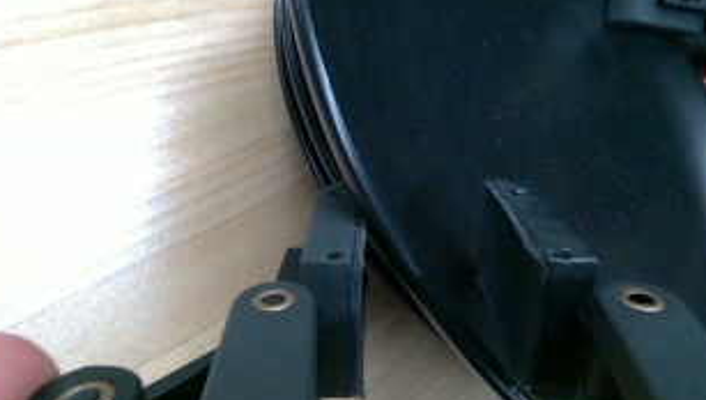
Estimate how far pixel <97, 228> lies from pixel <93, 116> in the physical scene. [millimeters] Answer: about 32 mm
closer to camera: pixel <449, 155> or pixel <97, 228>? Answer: pixel <97, 228>
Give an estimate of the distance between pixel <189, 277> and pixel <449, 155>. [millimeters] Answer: about 82 mm
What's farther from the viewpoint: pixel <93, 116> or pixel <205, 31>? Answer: pixel <205, 31>
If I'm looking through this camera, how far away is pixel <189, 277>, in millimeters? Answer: about 133 mm
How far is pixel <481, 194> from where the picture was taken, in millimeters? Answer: about 155 mm
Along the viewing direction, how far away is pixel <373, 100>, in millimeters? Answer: about 130 mm
